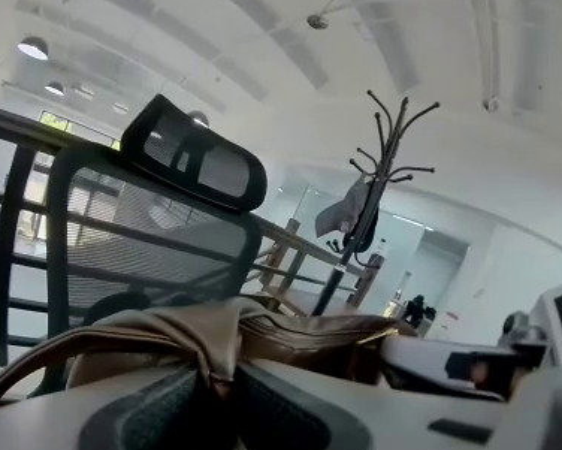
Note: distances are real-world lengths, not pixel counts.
line length the spot at pixel (78, 123) to the spot at pixel (11, 216): 243.8 inches
the spot at pixel (207, 375) or the spot at pixel (313, 129) in front: The spot at pixel (207, 375)
depth of the spot at pixel (151, 181): 14.9 inches
